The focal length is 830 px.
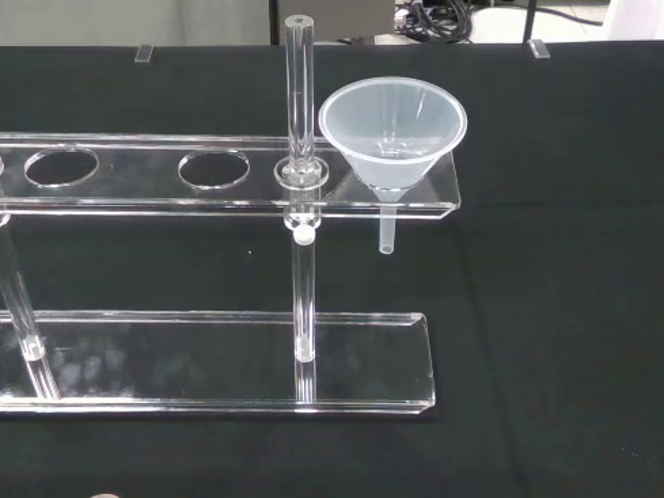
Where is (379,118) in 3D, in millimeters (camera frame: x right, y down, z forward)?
(31, -84, 535)

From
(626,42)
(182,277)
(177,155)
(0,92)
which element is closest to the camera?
(177,155)

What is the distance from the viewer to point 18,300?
597 millimetres

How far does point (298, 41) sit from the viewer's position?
46.6 centimetres

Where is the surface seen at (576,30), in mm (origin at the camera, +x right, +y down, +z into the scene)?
(711, -638, 2430)

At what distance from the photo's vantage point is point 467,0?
2491 millimetres

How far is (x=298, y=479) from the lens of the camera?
0.568 m

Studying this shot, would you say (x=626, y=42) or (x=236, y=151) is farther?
(x=626, y=42)

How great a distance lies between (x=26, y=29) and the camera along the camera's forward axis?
163.6 centimetres

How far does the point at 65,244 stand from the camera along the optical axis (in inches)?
29.52

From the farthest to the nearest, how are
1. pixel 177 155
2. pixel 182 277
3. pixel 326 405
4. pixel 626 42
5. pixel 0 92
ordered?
pixel 626 42 > pixel 0 92 > pixel 182 277 > pixel 326 405 > pixel 177 155

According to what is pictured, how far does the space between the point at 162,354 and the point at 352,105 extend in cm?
26.0

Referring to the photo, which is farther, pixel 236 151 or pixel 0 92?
pixel 0 92

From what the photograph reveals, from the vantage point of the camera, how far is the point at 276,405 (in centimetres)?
61.5

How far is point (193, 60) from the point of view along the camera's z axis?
1.019m

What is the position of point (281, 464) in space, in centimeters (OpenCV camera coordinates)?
(-3.5, 15.0, 57.7)

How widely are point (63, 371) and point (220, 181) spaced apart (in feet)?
0.712

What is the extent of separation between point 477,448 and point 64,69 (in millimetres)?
683

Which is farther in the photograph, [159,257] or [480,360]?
[159,257]

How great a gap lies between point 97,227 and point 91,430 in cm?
23.5

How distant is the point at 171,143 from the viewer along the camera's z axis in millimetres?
544

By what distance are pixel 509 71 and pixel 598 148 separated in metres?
0.178

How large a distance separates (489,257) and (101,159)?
0.368 meters
